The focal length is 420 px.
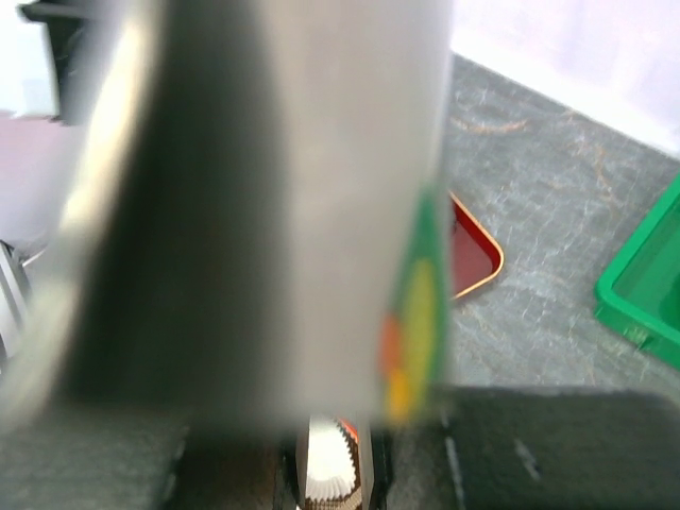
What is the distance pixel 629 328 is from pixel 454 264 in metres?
0.171

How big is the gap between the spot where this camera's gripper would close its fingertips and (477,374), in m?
0.304

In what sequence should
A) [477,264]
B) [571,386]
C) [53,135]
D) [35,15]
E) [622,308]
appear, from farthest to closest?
[53,135], [477,264], [571,386], [622,308], [35,15]

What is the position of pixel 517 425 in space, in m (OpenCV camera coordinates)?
(0.014, 0.013, 0.032)

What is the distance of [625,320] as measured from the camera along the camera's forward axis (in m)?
0.366

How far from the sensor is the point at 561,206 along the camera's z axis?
1.583 feet

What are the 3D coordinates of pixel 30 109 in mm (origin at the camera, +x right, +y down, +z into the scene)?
(-159, -75, 211)

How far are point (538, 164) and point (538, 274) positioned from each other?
0.159 metres

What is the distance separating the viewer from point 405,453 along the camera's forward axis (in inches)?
2.19

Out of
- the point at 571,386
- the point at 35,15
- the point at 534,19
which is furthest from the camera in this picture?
the point at 534,19

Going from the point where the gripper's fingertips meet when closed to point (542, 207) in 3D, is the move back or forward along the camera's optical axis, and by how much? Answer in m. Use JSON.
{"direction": "forward", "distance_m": 0.337}

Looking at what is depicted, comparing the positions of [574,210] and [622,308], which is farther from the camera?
[574,210]

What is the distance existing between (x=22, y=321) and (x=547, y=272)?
2.101 ft

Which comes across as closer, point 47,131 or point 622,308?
point 622,308

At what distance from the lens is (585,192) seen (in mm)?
486

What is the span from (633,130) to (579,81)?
0.307 ft

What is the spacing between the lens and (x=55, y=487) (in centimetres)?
3.0

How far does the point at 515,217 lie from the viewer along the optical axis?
1.592 feet

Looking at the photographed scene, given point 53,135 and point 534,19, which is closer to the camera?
point 534,19

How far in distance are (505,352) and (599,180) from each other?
0.252 meters

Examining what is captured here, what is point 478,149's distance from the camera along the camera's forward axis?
546 millimetres

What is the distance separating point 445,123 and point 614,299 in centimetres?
32.7

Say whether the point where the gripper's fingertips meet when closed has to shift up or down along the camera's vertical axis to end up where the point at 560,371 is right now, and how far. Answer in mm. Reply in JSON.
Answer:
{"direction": "down", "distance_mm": 89}

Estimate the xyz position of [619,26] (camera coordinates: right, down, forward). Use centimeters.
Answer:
(32.0, -26.1, 46.6)

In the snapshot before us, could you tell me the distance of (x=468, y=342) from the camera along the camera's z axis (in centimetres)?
42.0

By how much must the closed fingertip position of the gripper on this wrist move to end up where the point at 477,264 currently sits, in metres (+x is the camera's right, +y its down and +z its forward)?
(0.156, -0.012, 0.310)

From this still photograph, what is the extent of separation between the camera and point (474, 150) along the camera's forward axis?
1.797 feet
